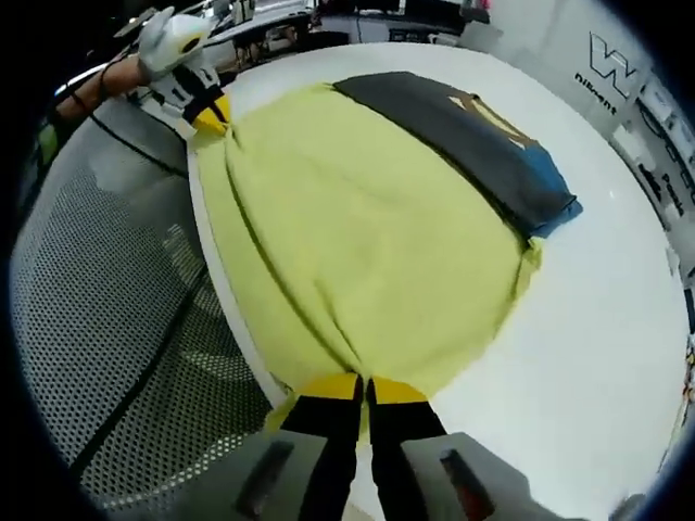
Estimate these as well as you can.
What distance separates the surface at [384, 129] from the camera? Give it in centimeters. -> approx. 19.8 cm
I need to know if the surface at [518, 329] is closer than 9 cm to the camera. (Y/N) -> N
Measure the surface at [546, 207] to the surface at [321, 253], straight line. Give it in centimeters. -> approx. 20.3 cm
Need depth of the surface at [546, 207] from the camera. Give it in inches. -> approx. 6.1 in
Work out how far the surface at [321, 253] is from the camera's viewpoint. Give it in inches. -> approx. 5.7 in
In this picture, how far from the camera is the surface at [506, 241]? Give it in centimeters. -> approx. 15.2 cm
